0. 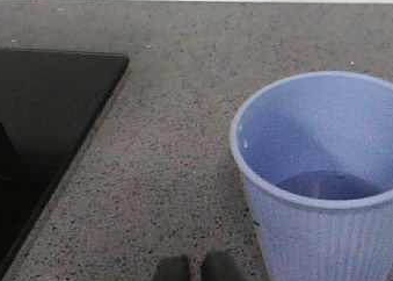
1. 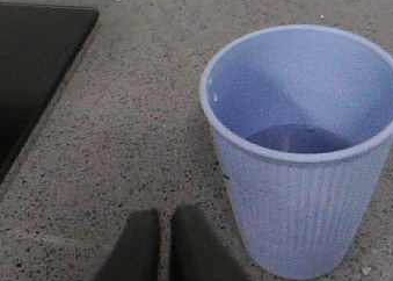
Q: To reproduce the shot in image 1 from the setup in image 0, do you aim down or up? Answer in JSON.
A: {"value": "down"}
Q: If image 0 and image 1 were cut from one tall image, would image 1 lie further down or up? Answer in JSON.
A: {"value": "down"}
